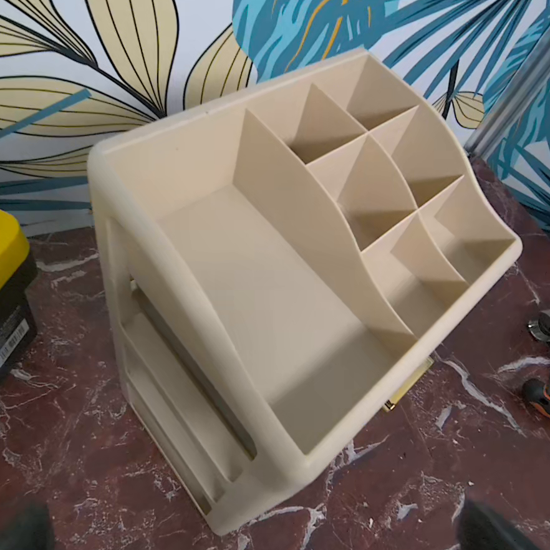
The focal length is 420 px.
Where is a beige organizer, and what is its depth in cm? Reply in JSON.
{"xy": [302, 236], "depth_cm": 24.2}
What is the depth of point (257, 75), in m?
0.489
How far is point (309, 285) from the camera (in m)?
0.242
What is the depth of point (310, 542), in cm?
38.2
